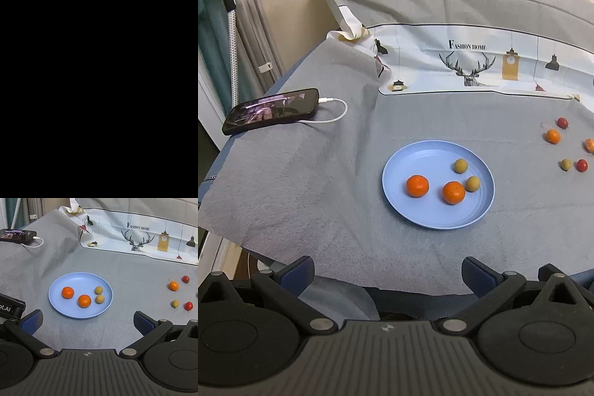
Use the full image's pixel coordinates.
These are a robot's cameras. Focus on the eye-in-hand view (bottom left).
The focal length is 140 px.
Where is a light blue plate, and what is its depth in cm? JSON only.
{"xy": [71, 314], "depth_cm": 38.5}
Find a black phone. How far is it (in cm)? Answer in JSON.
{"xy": [15, 235], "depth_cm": 41.7}
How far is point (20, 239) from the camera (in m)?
0.40
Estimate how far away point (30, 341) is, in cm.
6.4
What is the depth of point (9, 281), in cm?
33.7
